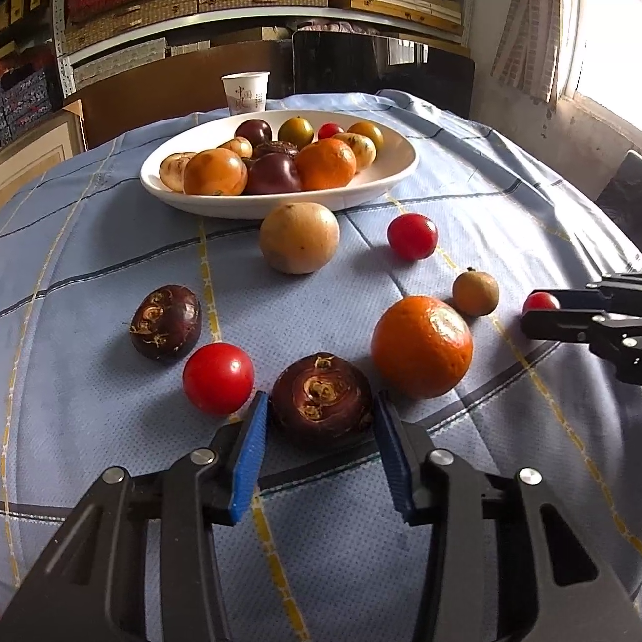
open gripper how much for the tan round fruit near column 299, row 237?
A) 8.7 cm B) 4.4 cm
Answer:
B
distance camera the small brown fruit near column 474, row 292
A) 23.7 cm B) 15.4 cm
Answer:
B
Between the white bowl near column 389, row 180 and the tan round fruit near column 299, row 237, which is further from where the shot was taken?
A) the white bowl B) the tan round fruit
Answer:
A
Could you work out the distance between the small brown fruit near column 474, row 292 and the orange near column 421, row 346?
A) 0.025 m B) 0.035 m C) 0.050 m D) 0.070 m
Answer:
D
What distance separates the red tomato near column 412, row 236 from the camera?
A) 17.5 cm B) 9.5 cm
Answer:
A
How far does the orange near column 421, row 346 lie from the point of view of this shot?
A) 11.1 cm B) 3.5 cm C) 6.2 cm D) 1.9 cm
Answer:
A
